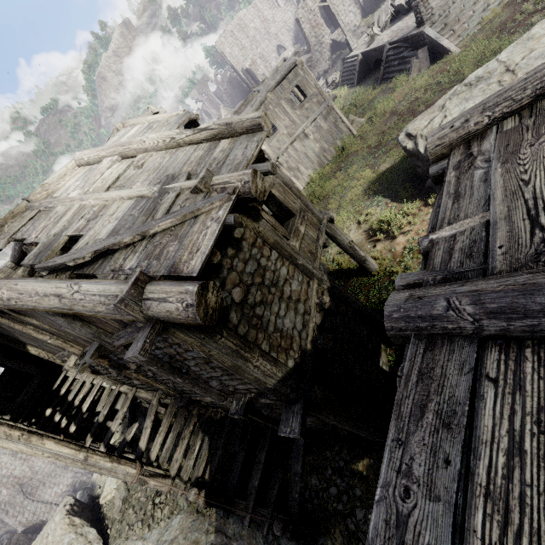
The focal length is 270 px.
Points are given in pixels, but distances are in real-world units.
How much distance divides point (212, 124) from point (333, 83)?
28.0 m

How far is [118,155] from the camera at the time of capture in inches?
297

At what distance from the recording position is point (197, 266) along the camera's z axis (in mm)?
3807

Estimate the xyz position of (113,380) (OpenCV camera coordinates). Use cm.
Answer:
(-539, 365, 924)

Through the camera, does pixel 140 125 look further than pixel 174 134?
Yes

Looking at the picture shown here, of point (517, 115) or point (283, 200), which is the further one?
point (283, 200)

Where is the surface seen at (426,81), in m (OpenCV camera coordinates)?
(8.35, -10.39, 14.80)

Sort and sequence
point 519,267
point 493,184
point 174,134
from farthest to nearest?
point 174,134
point 493,184
point 519,267

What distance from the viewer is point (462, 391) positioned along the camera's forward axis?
5.08ft

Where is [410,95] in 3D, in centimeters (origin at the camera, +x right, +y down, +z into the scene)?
(767, -979, 1510)

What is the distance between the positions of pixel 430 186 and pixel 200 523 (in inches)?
537

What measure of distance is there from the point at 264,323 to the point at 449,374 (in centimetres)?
356

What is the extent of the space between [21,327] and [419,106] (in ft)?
59.3

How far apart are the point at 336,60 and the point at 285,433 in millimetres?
41523

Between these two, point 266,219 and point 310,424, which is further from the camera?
point 310,424

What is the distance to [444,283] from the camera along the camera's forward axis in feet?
6.50

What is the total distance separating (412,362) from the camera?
1853 millimetres

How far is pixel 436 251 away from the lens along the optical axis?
2.30m

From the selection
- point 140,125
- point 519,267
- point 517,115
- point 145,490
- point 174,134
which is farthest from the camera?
point 145,490

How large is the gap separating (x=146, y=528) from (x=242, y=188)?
42.4ft

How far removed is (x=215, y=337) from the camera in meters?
4.05

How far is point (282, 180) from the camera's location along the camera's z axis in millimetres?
7137

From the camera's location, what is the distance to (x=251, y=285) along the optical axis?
5.12m
